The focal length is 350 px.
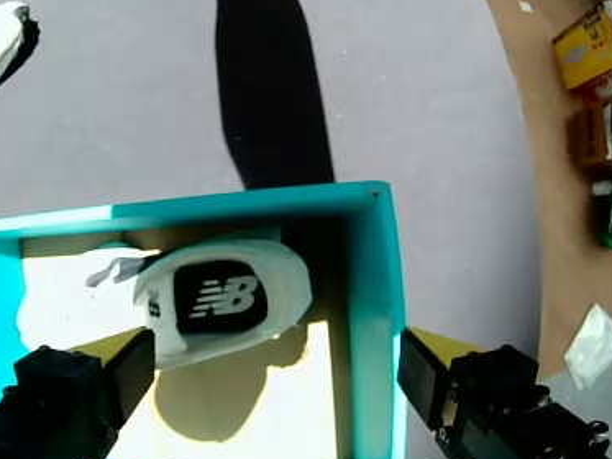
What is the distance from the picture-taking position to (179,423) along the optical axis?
12.27 inches

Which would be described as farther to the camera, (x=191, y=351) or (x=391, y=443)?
(x=191, y=351)

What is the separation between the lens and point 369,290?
231 mm

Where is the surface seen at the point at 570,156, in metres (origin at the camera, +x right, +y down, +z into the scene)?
(1.133, -0.276, 1.138)

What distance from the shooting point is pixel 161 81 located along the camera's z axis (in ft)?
1.022

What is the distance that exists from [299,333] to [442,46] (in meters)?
0.341

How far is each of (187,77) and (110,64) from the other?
0.099 metres

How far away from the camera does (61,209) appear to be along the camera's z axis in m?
0.307

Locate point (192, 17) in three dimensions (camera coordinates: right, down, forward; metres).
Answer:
(-0.120, -0.230, 0.312)

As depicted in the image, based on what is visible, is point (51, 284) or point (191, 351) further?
point (51, 284)

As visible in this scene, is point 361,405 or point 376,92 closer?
point 361,405

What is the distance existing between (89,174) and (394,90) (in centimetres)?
32.9

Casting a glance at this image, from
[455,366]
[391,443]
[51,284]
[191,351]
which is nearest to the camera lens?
[455,366]

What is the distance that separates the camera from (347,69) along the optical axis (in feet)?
1.060

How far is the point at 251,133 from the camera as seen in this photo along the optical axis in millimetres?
318

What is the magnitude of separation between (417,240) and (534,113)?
122.9 cm

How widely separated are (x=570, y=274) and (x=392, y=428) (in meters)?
1.423

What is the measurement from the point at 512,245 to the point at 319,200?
27.1 cm

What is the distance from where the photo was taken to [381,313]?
205 mm

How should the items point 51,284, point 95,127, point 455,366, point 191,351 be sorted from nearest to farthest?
point 455,366, point 191,351, point 51,284, point 95,127

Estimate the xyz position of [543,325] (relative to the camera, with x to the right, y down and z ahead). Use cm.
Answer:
(97.0, 40.6, 113.3)

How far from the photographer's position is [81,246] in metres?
0.300

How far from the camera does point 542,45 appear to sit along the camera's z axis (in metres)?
1.130
